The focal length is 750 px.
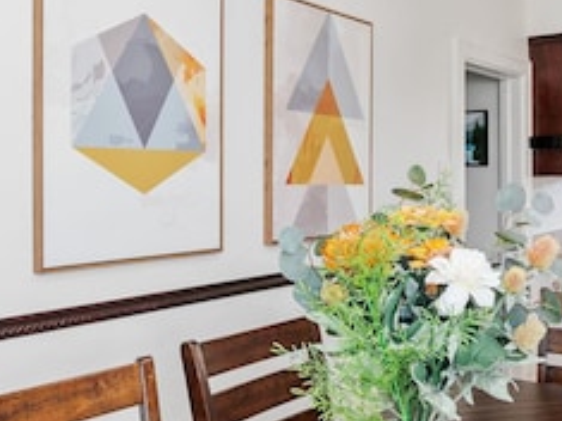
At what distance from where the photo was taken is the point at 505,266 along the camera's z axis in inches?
43.1

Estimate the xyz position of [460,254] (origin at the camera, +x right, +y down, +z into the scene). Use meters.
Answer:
(0.24, 0.06, 0.97)

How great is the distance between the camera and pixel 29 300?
2.10 m

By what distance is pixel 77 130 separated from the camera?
7.08 feet

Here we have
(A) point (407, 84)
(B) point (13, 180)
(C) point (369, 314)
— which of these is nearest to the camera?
(C) point (369, 314)

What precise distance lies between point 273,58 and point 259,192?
1.55ft

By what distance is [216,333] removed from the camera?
2.57 m

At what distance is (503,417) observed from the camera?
183 cm

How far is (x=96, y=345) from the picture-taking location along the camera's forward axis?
2.24m

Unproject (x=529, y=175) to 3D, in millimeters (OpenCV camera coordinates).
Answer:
(1509, -208, 4336)

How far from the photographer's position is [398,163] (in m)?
3.34

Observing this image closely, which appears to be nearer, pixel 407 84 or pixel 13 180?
pixel 13 180

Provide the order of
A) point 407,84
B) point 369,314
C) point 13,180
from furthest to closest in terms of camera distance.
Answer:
point 407,84
point 13,180
point 369,314

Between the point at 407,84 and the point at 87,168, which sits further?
the point at 407,84

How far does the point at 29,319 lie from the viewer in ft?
6.86

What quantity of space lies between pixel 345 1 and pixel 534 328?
7.43 feet

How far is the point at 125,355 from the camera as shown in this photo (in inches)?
91.3

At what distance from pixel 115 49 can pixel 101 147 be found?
0.28m

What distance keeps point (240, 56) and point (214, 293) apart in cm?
79

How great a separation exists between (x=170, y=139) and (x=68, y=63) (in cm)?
37

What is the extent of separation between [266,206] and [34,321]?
2.88 ft

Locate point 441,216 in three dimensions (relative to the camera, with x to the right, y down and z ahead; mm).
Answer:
(241, 9, 1094)

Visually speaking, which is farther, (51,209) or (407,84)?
(407,84)
